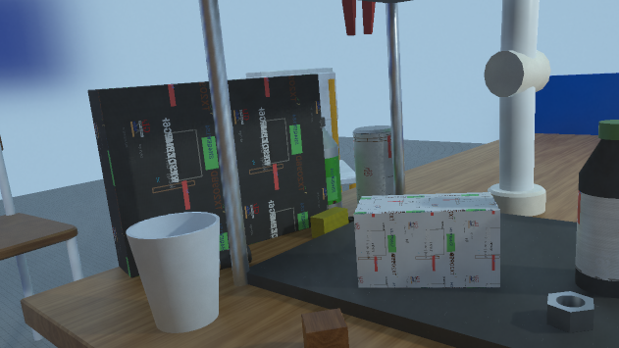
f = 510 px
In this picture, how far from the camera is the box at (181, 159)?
60.7 cm, roughly.
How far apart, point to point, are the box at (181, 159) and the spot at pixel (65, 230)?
The distance is about 109.3 cm.
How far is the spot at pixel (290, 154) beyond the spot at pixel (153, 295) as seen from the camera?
Estimated 24.2 cm.
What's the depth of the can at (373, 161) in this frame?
It's 76.5 cm away.
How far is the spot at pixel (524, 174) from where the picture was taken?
Looks like 67.6 cm.
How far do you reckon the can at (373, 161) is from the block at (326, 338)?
They're about 42.6 cm apart.
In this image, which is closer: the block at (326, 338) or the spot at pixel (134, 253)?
The block at (326, 338), I think.
